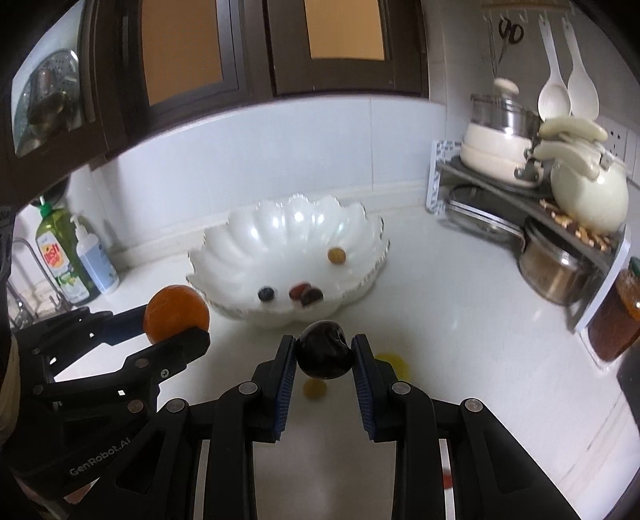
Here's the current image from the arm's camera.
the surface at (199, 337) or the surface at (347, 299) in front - the surface at (199, 337)
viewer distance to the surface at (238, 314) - 24.6 centimeters
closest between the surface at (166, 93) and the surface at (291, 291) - the surface at (291, 291)
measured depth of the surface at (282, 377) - 8.7 centimeters
